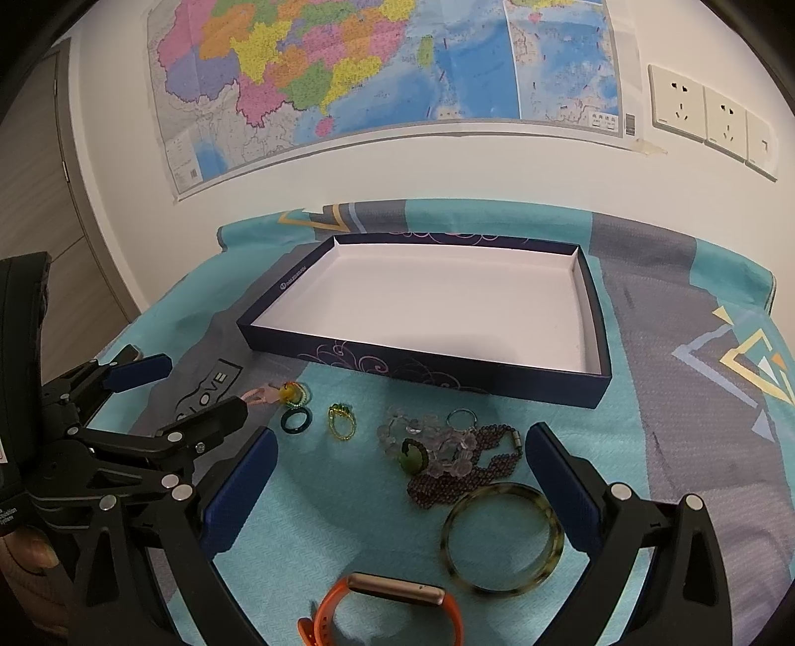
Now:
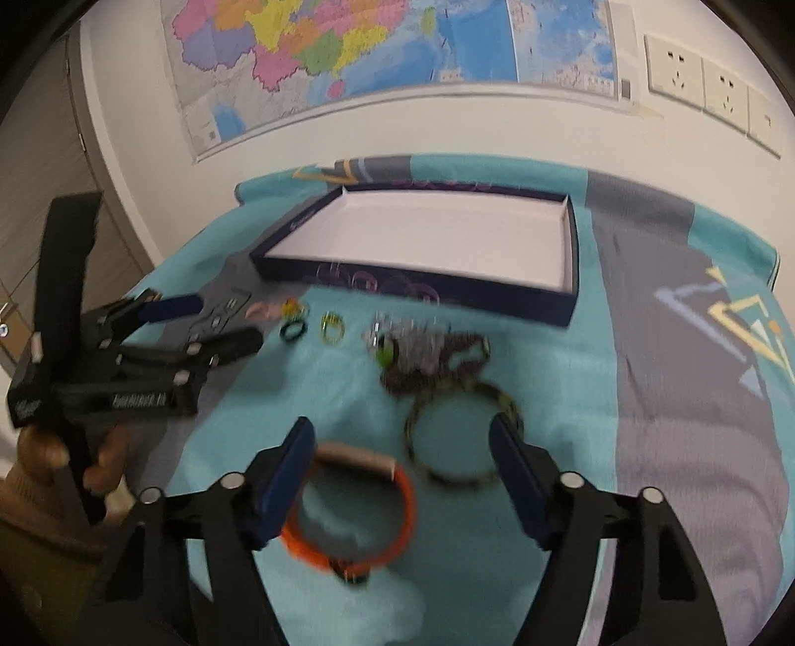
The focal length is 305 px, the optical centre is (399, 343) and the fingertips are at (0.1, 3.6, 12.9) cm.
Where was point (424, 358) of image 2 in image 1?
[456, 465]
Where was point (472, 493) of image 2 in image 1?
[513, 597]
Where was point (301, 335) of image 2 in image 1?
[306, 427]
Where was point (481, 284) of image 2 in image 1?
[505, 369]
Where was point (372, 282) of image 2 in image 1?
[382, 367]
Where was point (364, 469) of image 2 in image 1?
[407, 597]
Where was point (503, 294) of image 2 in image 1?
[528, 379]
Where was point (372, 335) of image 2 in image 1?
[390, 432]
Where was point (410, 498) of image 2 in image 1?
[459, 622]
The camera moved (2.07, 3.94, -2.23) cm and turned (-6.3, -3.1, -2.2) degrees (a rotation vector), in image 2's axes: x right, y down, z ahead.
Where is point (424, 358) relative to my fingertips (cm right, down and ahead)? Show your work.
Match in image 1: (456, 465)
Lens distortion: too large to triangulate
Estimated depth ≈ 18.1 cm
Right of the camera = (x - centre x) * depth / focal length = (424 - 399) * 18.1 / 305 = 1.5 cm
Down from the camera = (y - centre y) * depth / focal length = (358 - 343) * 18.1 / 305 = 0.9 cm
From the fingertips = (right, down, depth) - fingertips = (1.5, 0.9, 18.1) - (0.1, 3.6, 12.9) = (1.4, -2.7, 5.2) cm
Between the fingers? no
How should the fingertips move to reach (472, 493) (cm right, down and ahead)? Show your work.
Match in image 1: (513, 597)
Lens distortion: too large to triangulate
Estimated depth ≈ 12.9 cm
Right of the camera ≈ 3.4 cm
Down from the camera ≈ 7.1 cm
From the fingertips = (right, down, depth) - fingertips = (3.4, 7.1, 12.9) - (0.1, 3.6, 12.9) = (3.3, 3.5, 0.0) cm
Between the fingers? no
